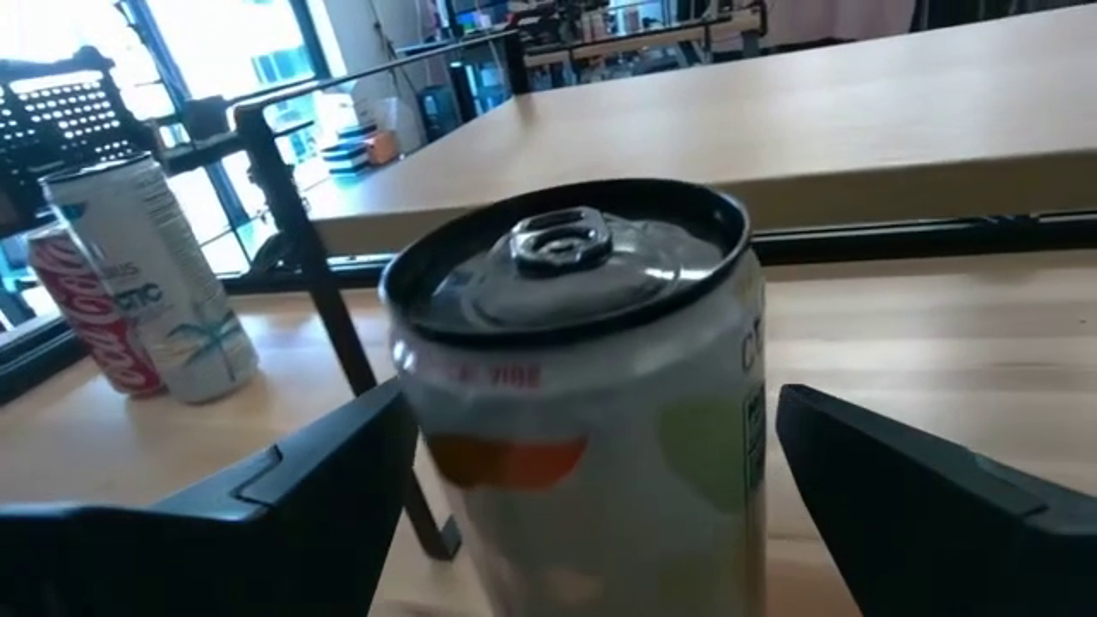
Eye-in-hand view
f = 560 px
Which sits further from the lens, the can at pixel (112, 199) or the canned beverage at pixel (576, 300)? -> the can
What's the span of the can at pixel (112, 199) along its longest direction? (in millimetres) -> 154mm
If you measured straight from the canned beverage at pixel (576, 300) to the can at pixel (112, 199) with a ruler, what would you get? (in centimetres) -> 34.1cm
